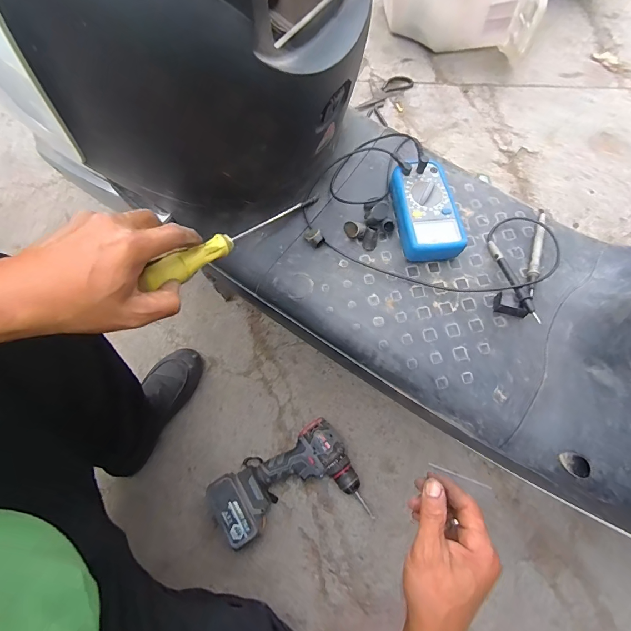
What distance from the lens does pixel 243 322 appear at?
779 millimetres

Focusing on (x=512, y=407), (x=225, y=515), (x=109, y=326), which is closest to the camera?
(x=109, y=326)

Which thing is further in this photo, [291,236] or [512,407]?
[291,236]

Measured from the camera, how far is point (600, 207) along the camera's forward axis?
85.5cm

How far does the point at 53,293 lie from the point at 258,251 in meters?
0.232

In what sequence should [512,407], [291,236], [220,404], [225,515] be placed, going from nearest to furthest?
[512,407] < [291,236] < [225,515] < [220,404]

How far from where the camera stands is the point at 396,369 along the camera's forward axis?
0.400 m

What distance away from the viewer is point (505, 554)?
61.2 centimetres

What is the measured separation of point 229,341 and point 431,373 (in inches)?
19.30

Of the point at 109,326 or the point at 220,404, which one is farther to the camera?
the point at 220,404

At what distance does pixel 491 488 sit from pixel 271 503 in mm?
405

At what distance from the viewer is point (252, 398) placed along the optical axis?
0.717 metres

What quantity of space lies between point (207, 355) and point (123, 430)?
0.216 meters

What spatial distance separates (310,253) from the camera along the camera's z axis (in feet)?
1.442

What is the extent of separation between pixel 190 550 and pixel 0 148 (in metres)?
1.189

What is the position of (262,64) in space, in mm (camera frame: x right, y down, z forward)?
(-40, -189, 261)

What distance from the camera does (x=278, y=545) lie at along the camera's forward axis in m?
0.617

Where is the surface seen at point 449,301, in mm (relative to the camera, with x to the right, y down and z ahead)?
(162, -16, 418)

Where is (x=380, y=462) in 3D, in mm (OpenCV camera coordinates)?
(126, 284, 666)

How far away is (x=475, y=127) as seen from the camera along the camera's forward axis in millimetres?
948

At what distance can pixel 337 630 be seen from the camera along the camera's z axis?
580 mm

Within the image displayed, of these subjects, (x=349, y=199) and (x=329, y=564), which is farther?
(x=329, y=564)

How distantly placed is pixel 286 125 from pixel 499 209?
1.024 feet
